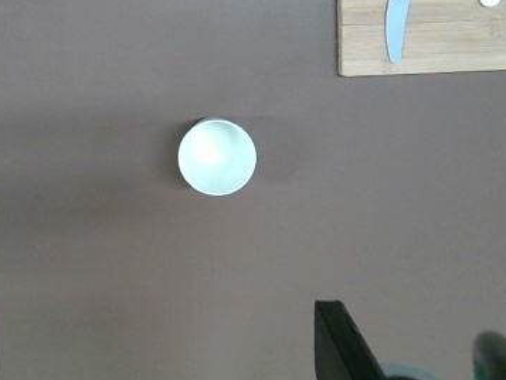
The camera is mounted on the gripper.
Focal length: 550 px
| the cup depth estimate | 0.608 m. |
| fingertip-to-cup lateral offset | Right: 0.048 m. |
